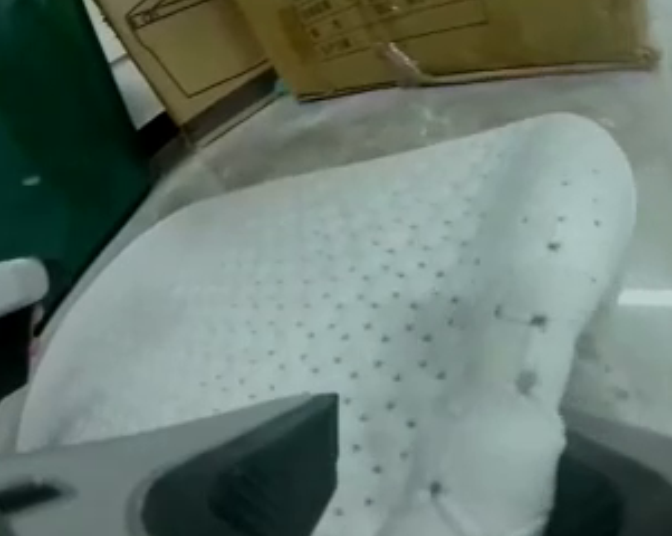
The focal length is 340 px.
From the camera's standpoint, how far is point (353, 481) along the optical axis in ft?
0.421

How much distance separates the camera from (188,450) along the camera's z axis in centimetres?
7.6

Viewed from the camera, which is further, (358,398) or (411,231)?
(411,231)

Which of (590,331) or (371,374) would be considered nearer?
(590,331)

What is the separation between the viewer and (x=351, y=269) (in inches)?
8.40

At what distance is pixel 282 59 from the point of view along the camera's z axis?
0.523 m

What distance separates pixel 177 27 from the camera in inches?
23.09

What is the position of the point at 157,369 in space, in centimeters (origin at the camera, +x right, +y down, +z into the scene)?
(-13.6, 7.6, 24.9)

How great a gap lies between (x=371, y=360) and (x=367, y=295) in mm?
41

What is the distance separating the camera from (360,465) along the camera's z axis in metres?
0.131

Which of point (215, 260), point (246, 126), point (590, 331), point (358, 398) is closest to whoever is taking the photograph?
point (590, 331)

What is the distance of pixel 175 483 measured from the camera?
0.213 feet

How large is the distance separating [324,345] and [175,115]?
702 millimetres

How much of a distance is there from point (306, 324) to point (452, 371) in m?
0.093

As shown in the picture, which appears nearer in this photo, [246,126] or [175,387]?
[175,387]

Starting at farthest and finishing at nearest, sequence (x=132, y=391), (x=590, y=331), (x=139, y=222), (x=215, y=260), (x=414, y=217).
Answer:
(x=139, y=222) > (x=215, y=260) > (x=132, y=391) > (x=414, y=217) > (x=590, y=331)

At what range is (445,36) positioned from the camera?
1.030ft

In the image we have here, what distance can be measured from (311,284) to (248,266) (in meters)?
0.078

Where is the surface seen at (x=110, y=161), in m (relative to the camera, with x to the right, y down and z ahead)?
(-0.424, -0.183, 0.577)

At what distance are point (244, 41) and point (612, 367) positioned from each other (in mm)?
839

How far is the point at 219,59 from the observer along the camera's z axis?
659 mm

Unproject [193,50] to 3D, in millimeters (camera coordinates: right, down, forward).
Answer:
(-320, -441, 626)

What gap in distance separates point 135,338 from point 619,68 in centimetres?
51.8
